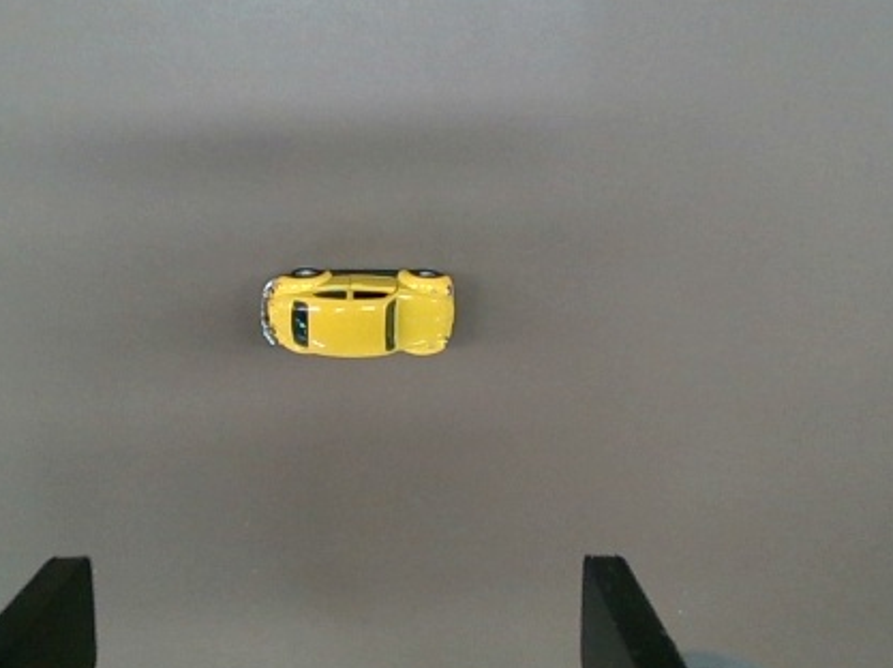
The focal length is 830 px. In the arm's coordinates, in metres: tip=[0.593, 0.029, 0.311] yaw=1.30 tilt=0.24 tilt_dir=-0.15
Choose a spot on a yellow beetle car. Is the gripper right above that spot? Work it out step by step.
Yellow beetle car: pixel (365, 313)
Going straight down, the gripper lands at: (354, 187)
Gap right in the image ≈ 0.004 m
Gap up in the image ≈ -0.059 m
Image right, in the arm's axes = (cos(yaw), sin(yaw)) = (cos(1.30), sin(1.30)) = (0.267, 0.964)
Image up, in the arm's axes = (-sin(yaw), cos(yaw)) = (-0.964, 0.267)
Move = gap right · image right + gap up · image up = 0.004 · (0.267, 0.964) + (-0.059) · (-0.964, 0.267) = (0.058, -0.012) m
New position = tip + move = (0.593, 0.029) + (0.058, -0.012) = (0.651, 0.017) m
Distance to move = √(0.058² + (-0.012)²) = 0.059 m
Lined up (within 0.02 m)? 0.059 ≥ 0.02, so no
